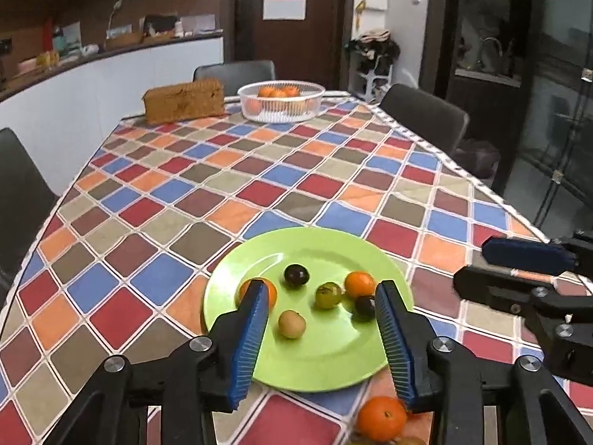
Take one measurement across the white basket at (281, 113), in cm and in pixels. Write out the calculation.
Real size: about 24.1 cm
Edge pixels: (239, 101), (322, 101)
Apparent size = 322 - 239 = 83 px
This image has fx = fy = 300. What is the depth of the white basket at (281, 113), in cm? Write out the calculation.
Distance = focal length * real size / apparent size = 300 * 24.1 / 83 = 87.1 cm
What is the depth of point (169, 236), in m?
0.399
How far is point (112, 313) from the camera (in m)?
0.278
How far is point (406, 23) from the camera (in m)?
1.817
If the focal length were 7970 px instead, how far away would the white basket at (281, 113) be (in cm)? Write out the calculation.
Distance = focal length * real size / apparent size = 7970 * 24.1 / 83 = 2314.2 cm
